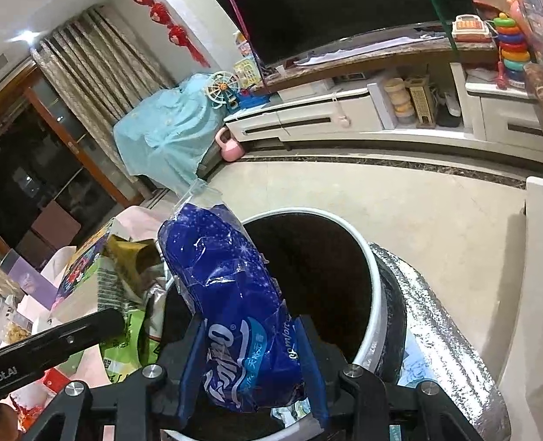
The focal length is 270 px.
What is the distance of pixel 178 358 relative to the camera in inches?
3.07

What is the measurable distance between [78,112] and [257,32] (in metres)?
1.88

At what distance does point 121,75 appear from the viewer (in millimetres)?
2121

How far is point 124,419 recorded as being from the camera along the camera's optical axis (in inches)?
1.82

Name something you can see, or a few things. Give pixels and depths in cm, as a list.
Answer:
- deep blue wrapper (239, 300): 10.8 cm
- black bin (375, 300): 13.2 cm

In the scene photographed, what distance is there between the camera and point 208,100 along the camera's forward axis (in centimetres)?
175.6

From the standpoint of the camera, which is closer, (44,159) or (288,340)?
(288,340)

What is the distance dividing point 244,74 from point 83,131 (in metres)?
1.81

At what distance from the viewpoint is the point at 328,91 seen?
1150mm

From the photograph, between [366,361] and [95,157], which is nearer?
[366,361]

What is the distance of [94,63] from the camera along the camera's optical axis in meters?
1.89

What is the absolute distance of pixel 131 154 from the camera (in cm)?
208.4

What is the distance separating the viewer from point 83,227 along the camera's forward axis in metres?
3.21

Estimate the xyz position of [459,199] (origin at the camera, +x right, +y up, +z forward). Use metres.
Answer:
(0.630, 0.088, 0.739)

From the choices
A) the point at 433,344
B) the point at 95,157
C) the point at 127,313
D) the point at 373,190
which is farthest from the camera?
the point at 95,157

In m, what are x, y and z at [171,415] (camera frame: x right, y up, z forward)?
(-0.026, -0.052, 0.055)

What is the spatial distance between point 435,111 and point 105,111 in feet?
8.68

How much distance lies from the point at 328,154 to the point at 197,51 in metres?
1.35
